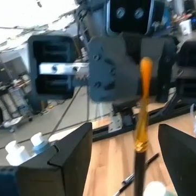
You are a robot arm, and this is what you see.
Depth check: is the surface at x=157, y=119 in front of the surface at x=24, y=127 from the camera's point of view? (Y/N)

Y

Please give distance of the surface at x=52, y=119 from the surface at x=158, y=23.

roughly 381.3 centimetres

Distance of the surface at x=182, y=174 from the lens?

roughly 7.6 centimetres

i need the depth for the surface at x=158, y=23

roughly 17.8 centimetres

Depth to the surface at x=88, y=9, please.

roughly 23.3 centimetres

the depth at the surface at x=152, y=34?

roughly 17.9 centimetres

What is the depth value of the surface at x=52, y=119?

roughly 381.2 centimetres

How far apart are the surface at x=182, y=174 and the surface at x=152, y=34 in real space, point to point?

roughly 14.5 centimetres

